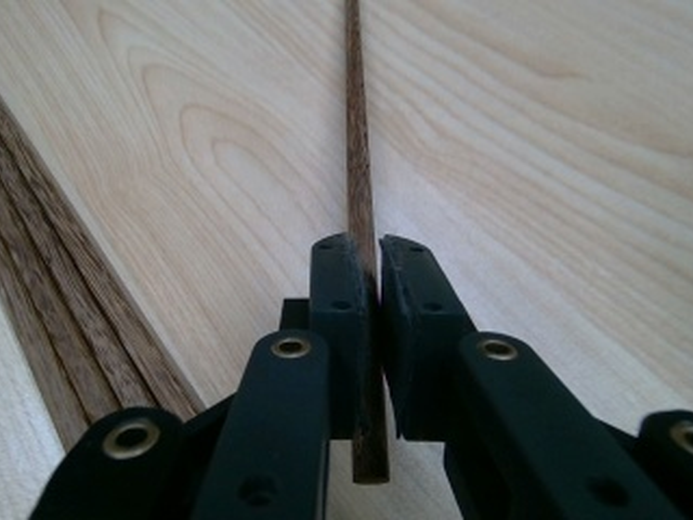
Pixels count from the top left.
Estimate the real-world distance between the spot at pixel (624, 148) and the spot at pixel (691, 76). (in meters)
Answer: 0.05 m
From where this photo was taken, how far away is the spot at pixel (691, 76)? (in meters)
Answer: 0.18 m
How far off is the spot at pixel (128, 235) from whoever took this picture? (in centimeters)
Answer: 14 cm
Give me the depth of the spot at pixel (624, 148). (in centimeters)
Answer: 16 cm
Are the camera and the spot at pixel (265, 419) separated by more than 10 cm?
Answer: No
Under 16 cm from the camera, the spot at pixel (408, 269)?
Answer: Yes
